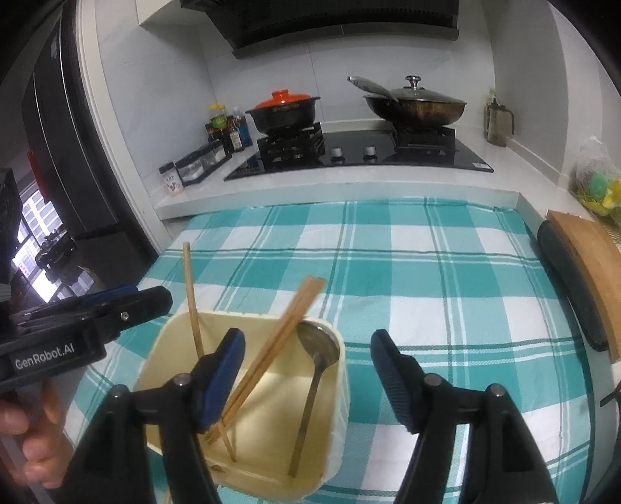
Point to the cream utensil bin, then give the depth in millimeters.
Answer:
[342, 392], 131 millimeters

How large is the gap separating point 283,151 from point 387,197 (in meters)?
0.390

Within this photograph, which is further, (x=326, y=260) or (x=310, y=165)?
(x=310, y=165)

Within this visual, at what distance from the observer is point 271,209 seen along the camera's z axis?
0.548 m

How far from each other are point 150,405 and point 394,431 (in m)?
0.225

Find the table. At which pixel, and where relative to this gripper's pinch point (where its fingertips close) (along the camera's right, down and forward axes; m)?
(446, 271), offset (0.212, -0.031, 0.191)

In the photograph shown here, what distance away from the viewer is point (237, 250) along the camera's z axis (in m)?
0.461

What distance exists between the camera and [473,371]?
20.6 centimetres

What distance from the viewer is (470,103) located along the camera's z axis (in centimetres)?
62.1

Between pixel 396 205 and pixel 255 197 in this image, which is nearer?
pixel 396 205

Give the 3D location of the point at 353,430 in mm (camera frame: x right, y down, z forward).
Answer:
(48, 166, 199)

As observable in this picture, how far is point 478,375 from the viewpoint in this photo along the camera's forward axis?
0.200m

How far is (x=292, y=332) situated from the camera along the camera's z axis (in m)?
0.167

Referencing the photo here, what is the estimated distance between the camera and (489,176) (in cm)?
41.3

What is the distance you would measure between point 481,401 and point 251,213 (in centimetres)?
56.0

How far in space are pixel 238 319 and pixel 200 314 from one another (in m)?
0.040

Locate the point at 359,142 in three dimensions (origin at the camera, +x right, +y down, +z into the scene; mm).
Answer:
(171, -406, 678)

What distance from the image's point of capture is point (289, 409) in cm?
22.7

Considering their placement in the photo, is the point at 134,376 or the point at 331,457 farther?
the point at 134,376
